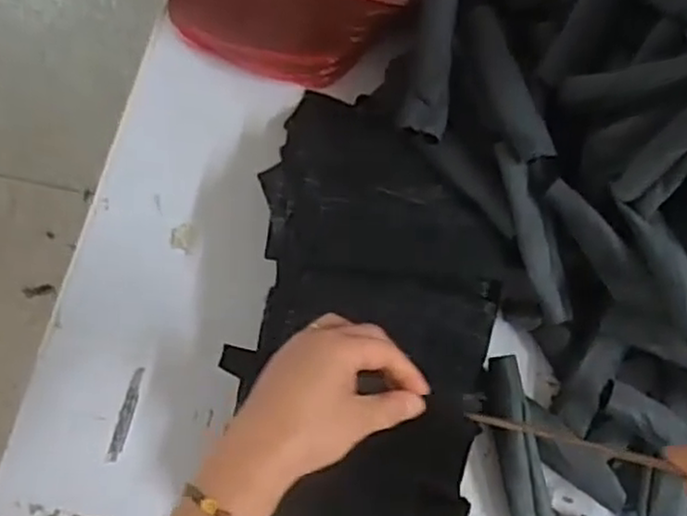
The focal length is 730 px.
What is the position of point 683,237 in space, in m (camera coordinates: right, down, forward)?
(0.259, -0.016, 0.541)

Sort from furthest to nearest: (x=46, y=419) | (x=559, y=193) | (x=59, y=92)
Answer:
(x=59, y=92)
(x=46, y=419)
(x=559, y=193)

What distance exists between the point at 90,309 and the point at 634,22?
50.8 cm

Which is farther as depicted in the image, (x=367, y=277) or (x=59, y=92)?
(x=59, y=92)

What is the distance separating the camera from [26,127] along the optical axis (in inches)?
64.60

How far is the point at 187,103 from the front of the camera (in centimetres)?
70.2

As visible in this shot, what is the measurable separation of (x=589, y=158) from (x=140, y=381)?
42.0 centimetres

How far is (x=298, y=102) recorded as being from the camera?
712 mm

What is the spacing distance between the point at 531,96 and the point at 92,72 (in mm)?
1281

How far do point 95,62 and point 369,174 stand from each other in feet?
4.012

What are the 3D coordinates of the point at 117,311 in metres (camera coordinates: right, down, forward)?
(-0.198, 0.048, 0.656)

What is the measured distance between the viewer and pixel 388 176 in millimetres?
604

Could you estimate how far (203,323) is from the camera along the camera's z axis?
64.9 cm

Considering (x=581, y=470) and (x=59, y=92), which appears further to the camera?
(x=59, y=92)

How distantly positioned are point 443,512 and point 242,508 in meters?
0.238

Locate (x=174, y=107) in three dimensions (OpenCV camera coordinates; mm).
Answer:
(-155, -138, 702)

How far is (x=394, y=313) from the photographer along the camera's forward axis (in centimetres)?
56.1

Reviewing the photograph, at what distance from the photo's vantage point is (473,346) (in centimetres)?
57.3

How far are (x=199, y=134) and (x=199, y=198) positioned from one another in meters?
0.062

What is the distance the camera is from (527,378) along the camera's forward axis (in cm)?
61.7

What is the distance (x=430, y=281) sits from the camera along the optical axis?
1.844ft

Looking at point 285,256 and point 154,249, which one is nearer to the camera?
point 285,256

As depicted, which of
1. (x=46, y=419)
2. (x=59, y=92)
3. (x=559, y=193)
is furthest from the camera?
(x=59, y=92)
